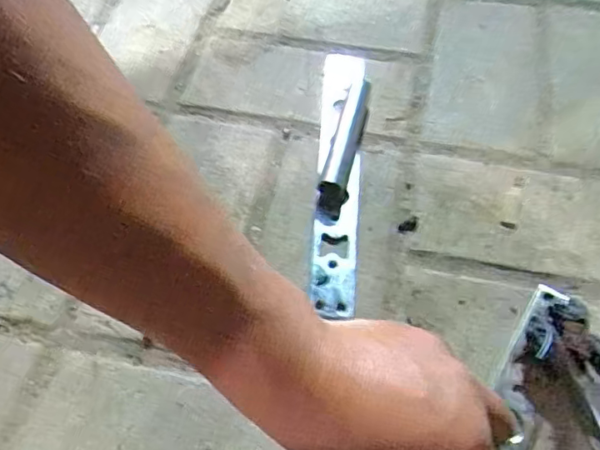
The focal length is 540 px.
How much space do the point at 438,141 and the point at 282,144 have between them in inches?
4.86

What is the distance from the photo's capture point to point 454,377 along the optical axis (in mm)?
233

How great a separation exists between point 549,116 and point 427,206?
13.9 cm

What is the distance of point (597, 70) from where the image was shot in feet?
1.496

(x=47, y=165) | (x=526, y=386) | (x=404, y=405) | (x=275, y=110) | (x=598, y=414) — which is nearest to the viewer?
(x=47, y=165)

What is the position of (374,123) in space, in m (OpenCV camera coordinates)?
(0.060, -0.082, 0.435)

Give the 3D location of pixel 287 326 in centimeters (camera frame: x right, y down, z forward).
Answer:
(-0.5, 3.9, 20.9)

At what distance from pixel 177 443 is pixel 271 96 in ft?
0.906

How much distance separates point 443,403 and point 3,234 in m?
0.179

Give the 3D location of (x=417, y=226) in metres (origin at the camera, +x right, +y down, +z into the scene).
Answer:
(0.083, 0.001, 0.381)

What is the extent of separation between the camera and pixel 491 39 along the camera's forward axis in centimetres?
47.9

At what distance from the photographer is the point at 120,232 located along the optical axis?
0.180m

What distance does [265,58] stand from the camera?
481mm

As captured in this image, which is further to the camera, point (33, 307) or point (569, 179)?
point (569, 179)

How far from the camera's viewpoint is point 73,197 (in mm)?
174

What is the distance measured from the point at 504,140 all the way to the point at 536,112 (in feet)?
0.135

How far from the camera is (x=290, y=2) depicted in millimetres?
522

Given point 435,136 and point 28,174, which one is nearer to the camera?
point 28,174

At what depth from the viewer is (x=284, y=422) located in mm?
215

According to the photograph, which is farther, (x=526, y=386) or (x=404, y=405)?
(x=526, y=386)

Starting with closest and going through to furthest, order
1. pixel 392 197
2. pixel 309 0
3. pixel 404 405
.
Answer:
pixel 404 405, pixel 392 197, pixel 309 0

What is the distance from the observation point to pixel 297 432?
0.215 meters

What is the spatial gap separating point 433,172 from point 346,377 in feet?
0.759
